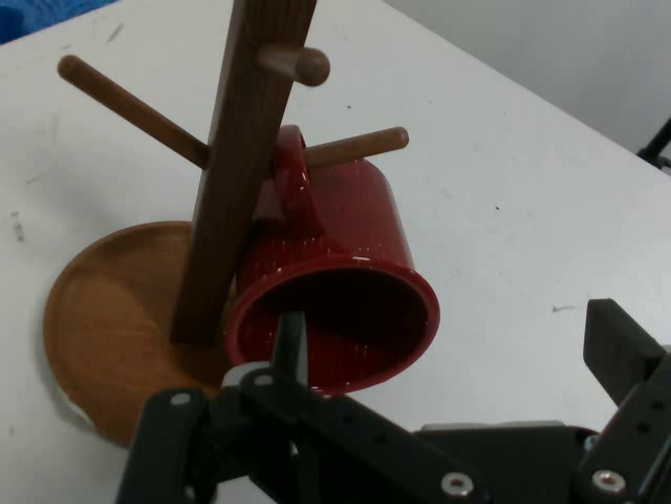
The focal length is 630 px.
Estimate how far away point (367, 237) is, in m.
0.28
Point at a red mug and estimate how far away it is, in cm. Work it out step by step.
Location: (327, 256)
Opposite edges: (249, 240), (437, 299)
Span in pixels = sqrt((437 - 249)**2 + (299 - 240)**2) = 197 px
Real span ~ 8.9 cm
Distance from the camera = focal length * real span / span in pixels = 630 * 8.9 / 197 = 28.5 cm
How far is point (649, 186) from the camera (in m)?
0.62
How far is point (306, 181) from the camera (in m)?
0.26
